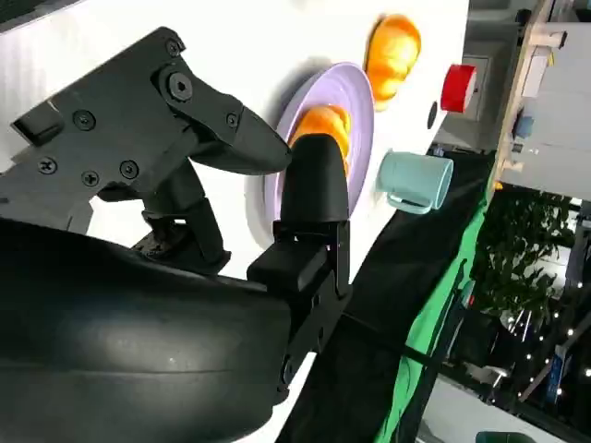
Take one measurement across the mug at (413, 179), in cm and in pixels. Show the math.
Actual size ≈ 9.0 cm
Edges: (408, 213), (418, 154)
Size in pixels = √((418 - 408)² + (213 - 154)²) = 60 px
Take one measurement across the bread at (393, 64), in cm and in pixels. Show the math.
Actual size ≈ 5.6 cm
Edges: (366, 51), (409, 72)
Size in pixels = √((409 - 366)² + (72 - 51)²) = 48 px
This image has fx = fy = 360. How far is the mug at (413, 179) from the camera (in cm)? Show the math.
Depth = focal length × actual size / size in pixels = 360 × 9.0 / 60 = 54.0 cm
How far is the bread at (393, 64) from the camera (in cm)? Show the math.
Depth = focal length × actual size / size in pixels = 360 × 5.6 / 48 = 42.0 cm
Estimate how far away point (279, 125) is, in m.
0.29
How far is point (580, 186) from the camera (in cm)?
235.4
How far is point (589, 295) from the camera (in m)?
3.89
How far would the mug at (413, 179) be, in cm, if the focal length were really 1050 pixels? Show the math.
Depth = focal length × actual size / size in pixels = 1050 × 9.0 / 60 = 157.5 cm
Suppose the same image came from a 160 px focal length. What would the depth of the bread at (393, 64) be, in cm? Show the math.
Depth = focal length × actual size / size in pixels = 160 × 5.6 / 48 = 18.7 cm
